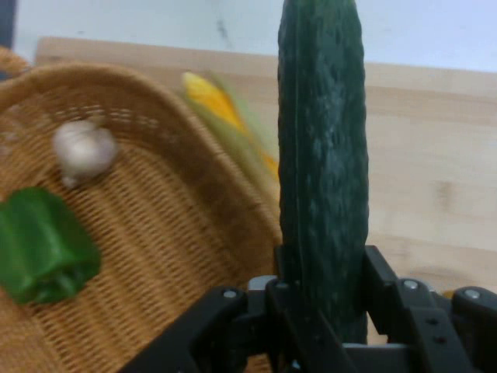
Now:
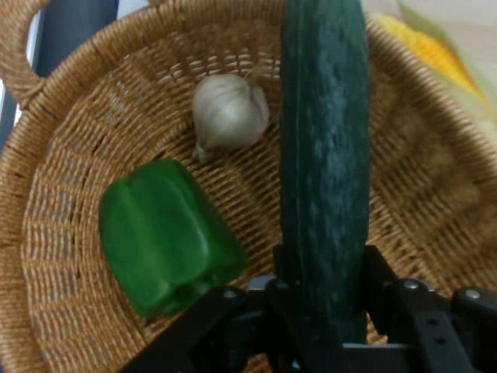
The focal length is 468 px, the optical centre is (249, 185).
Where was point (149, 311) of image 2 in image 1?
[21, 299]
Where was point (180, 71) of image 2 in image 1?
[50, 119]
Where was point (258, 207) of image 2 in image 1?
[114, 218]
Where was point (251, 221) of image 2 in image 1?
[109, 230]
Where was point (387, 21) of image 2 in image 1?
[195, 79]
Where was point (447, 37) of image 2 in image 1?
[228, 90]
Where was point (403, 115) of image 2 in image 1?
[195, 146]
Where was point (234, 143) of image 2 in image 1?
[87, 171]
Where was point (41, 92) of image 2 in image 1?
out of view
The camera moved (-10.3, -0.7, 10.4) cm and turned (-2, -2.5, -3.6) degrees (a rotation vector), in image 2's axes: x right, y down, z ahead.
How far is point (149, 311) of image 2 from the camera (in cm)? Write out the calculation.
Same point in image 1: (21, 299)
Lens distortion: small
With the camera's turn undone = (21, 299) rotated by (2, 2.5, 3.6) degrees = (41, 266)
Parallax in x = 41 - 149 = -108 px
Pixels from centre = 41 - 249 = -208 px
Depth = (focal length * move right - pixels from centre * move ahead) / parallax = (468 * (-10.3) - (-208) * 10.4) / (-108) = (-4820.4 - (-2163.2)) / (-108) = -2657.2 / (-108) = 24.6 cm
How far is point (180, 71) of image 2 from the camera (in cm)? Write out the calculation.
Same point in image 1: (50, 119)
Lens distortion: small
With the camera's turn undone = (50, 119) rotated by (2, 2.5, 3.6) degrees = (78, 92)
Parallax in x = 78 - 180 = -102 px
Pixels from centre = 78 - 249 = -171 px
Depth = (focal length * move right - pixels from centre * move ahead) / parallax = (468 * (-10.3) - (-171) * 10.4) / (-102) = (-4820.4 - (-1778.4)) / (-102) = -3042 / (-102) = 29.8 cm
